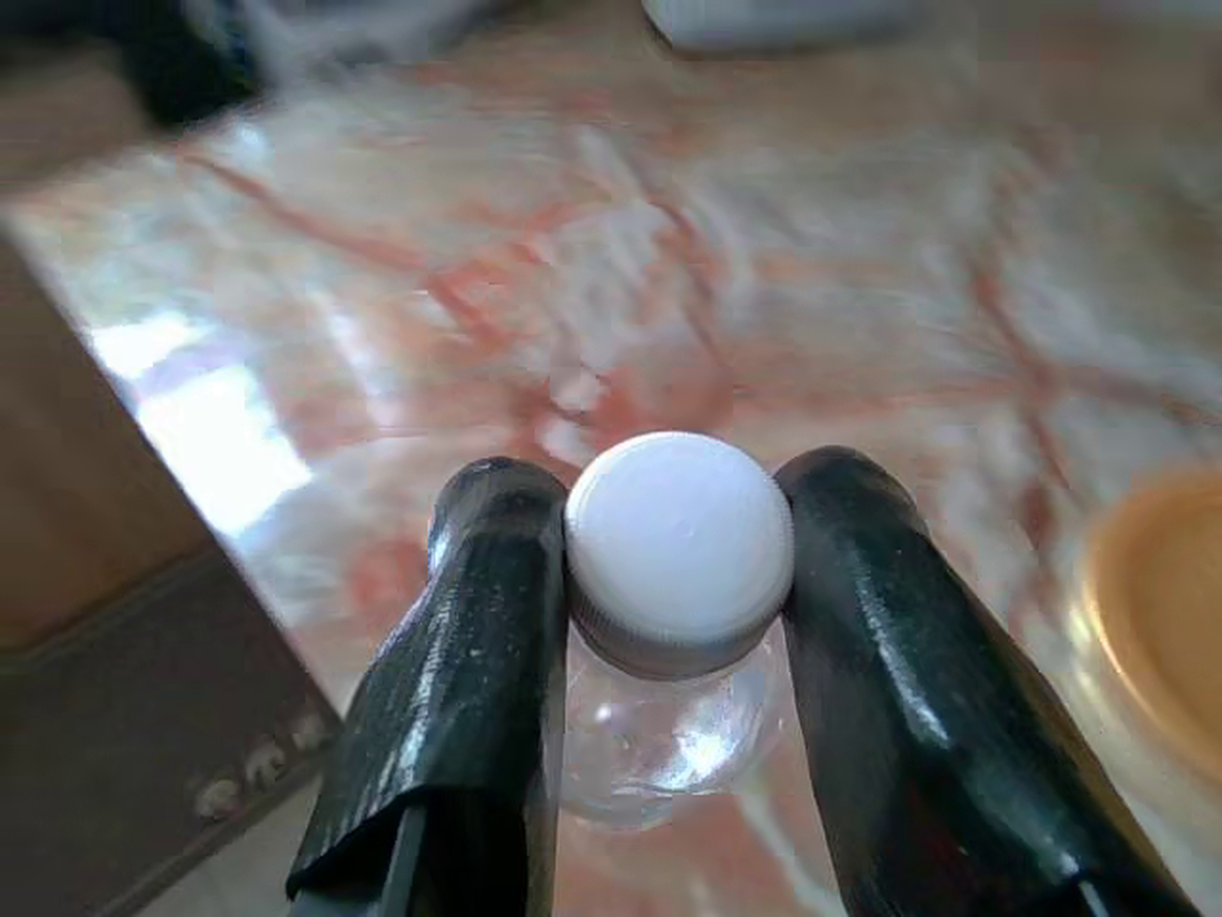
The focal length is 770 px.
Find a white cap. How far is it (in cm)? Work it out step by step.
Location: (676, 524)
Edges: (679, 432), (679, 677)
Size in the image = 677 − 432 = 245 px
Actual size ≈ 3.1 cm
Depth = focal length × actual size ÷ size in the image = 770 × 3.1 ÷ 245 = 9.7 cm
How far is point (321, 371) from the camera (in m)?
0.42
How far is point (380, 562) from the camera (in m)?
0.33
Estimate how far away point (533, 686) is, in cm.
6.2
